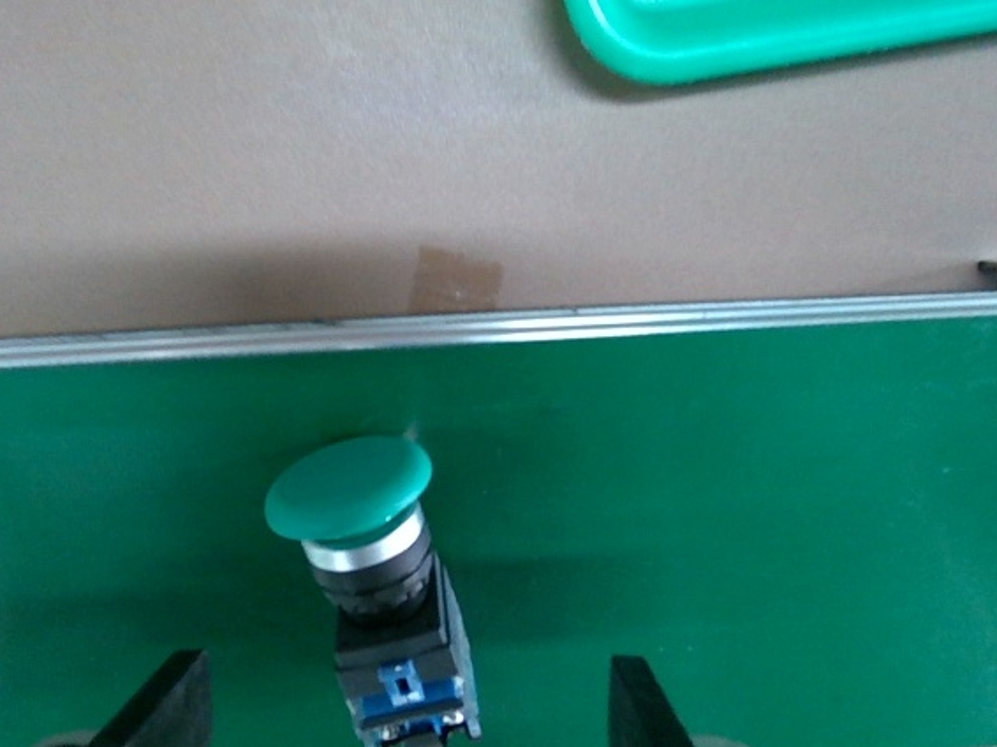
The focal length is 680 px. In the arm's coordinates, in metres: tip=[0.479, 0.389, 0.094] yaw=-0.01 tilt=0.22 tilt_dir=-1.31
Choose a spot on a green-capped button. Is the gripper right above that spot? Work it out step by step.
Green-capped button: at (347, 490)
Going straight down, the gripper lands at: (415, 673)
Error right in the image ~ -0.014 m
Error up in the image ~ 0.044 m
Image right, in the arm's axes = (cos(yaw), sin(yaw)) = (cos(-0.01), sin(-0.01)) = (1.000, -0.010)
Image up, in the arm's axes = (-sin(yaw), cos(yaw)) = (0.010, 1.000)
Move = error right * image right + error up * image up = -0.014 * (1.000, -0.010) + 0.044 * (0.010, 1.000) = (-0.014, 0.044) m
Goal = tip + move = (0.479, 0.389) + (-0.014, 0.044) = (0.465, 0.433) m
Distance to move = sqrt((-0.014)**2 + 0.044**2) = 0.046 m
Lined up (within 0.02 m)? 0.046 >= 0.02, so no
